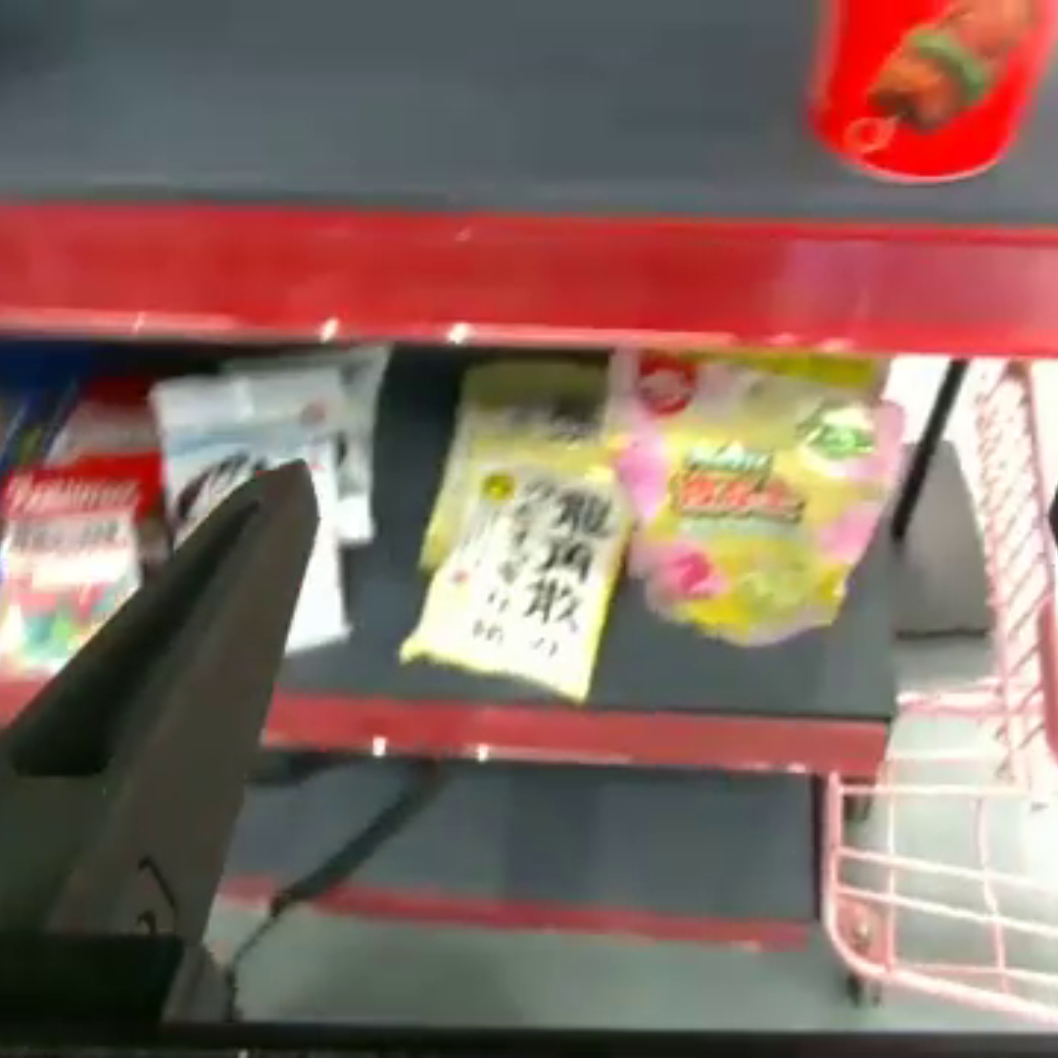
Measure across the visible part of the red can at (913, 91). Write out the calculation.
Real size ≈ 6.3 cm
Endpoints: (815, 91), (1035, 91)
Apparent size = 1035 - 815 = 220 px
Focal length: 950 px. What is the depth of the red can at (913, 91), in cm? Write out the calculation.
Depth = focal length · real size / apparent size = 950 · 6.3 / 220 = 27.2 cm
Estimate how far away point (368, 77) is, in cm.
32.6
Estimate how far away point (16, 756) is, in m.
0.08
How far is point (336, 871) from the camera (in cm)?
99.3
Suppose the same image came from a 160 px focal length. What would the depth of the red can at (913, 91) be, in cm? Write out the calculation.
Depth = focal length · real size / apparent size = 160 · 6.3 / 220 = 4.6 cm
